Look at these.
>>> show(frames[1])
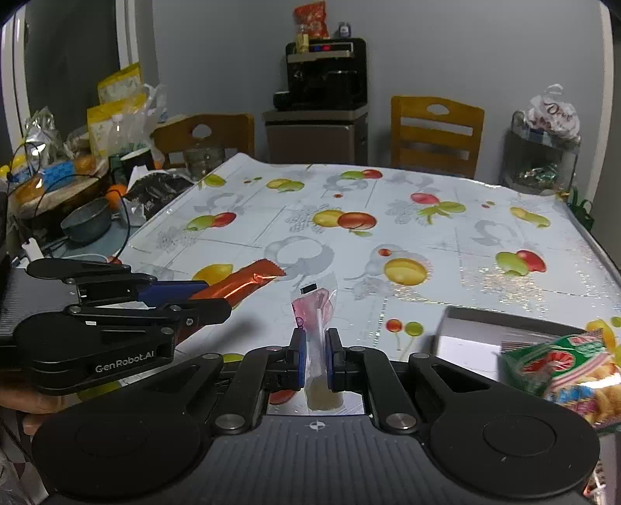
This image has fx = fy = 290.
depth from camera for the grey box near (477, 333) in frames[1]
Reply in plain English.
Somewhere near 23.8cm.
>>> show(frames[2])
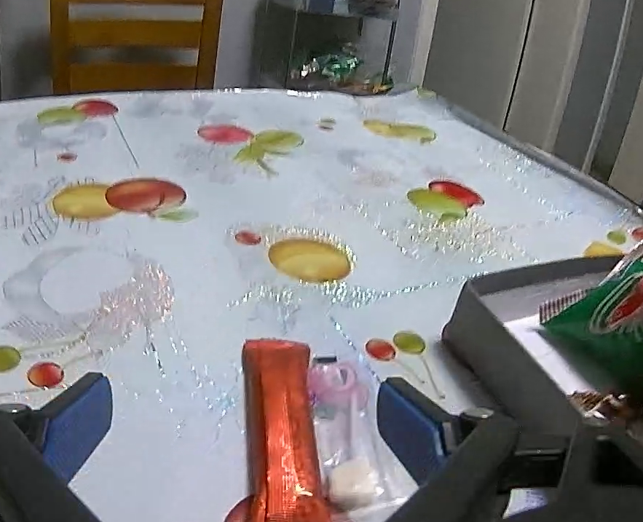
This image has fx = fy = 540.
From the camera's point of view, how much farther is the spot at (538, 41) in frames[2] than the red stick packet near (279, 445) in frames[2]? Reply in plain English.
202.1cm.
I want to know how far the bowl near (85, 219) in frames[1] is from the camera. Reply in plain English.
It's roughly 43.3cm from the lens.
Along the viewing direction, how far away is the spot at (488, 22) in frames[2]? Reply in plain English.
Depth: 238.8cm.
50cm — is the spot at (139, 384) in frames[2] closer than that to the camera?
yes
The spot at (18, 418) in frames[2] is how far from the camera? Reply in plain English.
I'd estimate 9.1cm.
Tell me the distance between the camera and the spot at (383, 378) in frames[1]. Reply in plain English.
7.6cm or so.
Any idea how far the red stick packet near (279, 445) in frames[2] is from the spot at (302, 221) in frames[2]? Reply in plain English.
Around 21.2cm, point to point.
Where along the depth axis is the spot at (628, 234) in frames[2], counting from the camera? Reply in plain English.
Its depth is about 46.5cm.
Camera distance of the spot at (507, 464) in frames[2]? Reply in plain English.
The camera is 8.8cm from the spot at (507, 464) in frames[2].
